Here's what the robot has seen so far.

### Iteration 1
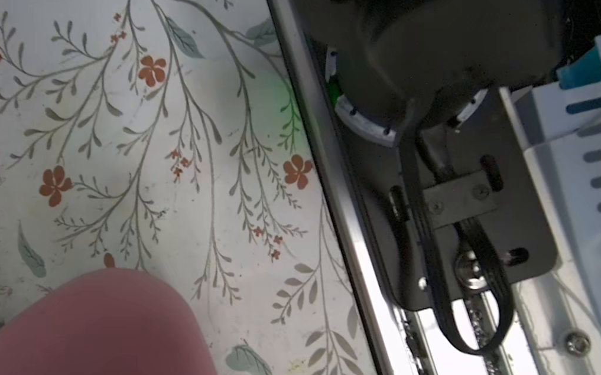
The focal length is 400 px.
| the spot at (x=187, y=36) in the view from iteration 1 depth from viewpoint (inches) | 9 |

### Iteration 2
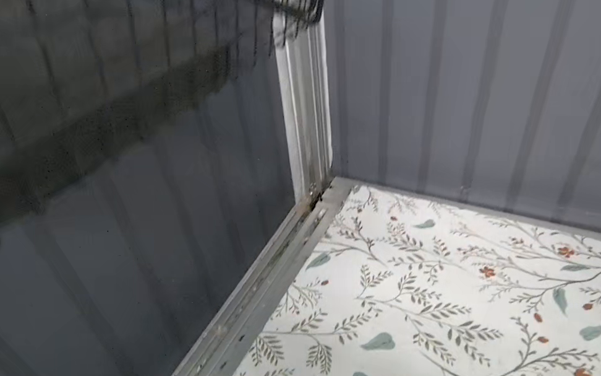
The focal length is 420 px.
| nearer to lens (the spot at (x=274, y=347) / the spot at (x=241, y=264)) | spot at (x=274, y=347) |
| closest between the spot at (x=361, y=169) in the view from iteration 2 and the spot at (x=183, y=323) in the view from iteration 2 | spot at (x=183, y=323) in the view from iteration 2 |
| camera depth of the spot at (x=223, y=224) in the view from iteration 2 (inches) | 18 |
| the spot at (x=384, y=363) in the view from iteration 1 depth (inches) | 7 |
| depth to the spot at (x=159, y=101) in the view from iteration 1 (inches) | 8 |
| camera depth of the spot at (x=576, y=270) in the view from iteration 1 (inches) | 8 |
